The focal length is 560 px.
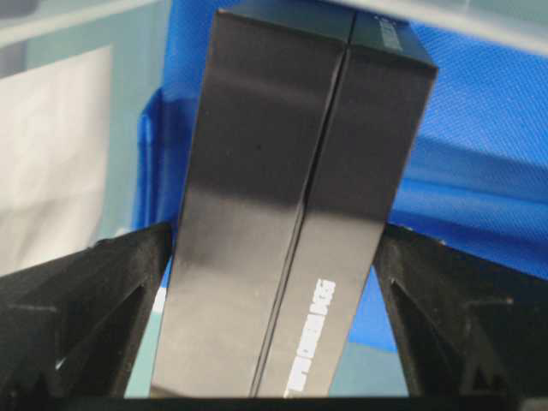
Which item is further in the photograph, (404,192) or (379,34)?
(404,192)

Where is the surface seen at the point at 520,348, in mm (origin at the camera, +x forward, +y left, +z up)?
(80, -36, -20)

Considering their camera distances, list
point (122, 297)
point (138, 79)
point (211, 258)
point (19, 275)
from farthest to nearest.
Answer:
point (138, 79) > point (211, 258) > point (122, 297) > point (19, 275)

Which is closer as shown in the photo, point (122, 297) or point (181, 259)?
point (122, 297)

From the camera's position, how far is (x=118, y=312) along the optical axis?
0.13 metres

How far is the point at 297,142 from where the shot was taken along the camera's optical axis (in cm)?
13.4

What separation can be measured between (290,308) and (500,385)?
0.07m

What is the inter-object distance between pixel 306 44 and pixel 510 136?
124 mm

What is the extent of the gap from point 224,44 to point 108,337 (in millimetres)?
72

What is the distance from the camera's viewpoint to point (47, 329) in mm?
92

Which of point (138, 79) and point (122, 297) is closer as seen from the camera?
point (122, 297)

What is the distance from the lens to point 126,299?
132mm

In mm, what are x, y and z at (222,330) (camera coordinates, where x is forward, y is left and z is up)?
(160, 14, -34)

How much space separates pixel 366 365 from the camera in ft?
0.91

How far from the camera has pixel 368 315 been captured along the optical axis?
254 mm

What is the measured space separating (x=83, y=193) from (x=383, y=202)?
0.326 feet

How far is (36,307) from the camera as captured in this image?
9.4 cm

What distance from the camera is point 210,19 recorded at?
8.12 inches

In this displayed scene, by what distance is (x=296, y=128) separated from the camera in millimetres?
133

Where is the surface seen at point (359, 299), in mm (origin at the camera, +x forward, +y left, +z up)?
(150, -24, -23)

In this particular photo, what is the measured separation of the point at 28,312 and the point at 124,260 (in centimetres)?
3.5

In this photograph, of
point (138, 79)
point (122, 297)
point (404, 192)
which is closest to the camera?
point (122, 297)

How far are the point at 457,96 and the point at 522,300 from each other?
0.13m
